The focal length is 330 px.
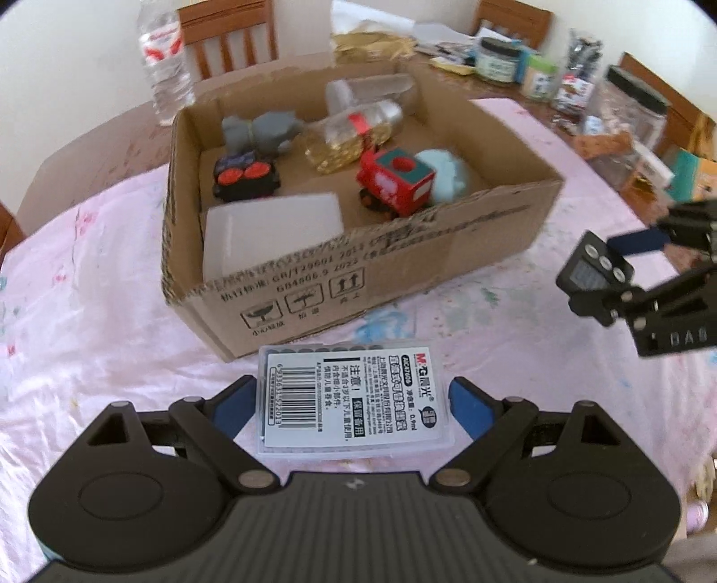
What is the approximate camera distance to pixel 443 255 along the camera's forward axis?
194 millimetres

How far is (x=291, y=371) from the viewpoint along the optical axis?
146 millimetres

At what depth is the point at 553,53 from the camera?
82.2 cm

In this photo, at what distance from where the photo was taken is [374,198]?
0.232 m

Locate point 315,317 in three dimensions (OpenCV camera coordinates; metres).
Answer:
(-0.023, 0.009, 0.195)

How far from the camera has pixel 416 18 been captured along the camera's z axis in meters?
1.016

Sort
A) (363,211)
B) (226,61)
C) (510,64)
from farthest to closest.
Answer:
(226,61), (510,64), (363,211)

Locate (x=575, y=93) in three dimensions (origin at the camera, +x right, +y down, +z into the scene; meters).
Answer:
(0.354, -0.334, 0.368)

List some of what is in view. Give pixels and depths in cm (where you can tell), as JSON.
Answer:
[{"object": "red toy train", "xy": [397, 184], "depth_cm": 20.1}, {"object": "capsule bottle", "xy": [353, 130], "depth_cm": 24.8}, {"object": "black toy", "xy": [244, 177], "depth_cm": 22.7}, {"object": "clear jar", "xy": [368, 88]}, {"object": "water bottle", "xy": [165, 58]}, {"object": "white barcode label", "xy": [352, 401], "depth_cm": 13.9}]

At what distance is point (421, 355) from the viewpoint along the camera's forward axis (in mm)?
152

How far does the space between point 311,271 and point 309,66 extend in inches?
19.85

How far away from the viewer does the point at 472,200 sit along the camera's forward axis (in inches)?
6.39

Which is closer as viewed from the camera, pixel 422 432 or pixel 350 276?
pixel 422 432

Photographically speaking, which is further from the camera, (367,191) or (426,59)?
(426,59)

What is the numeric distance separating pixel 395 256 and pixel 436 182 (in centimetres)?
9.5

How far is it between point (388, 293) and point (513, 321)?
93 millimetres

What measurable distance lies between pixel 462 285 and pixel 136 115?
1.917 ft

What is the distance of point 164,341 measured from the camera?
0.206 metres
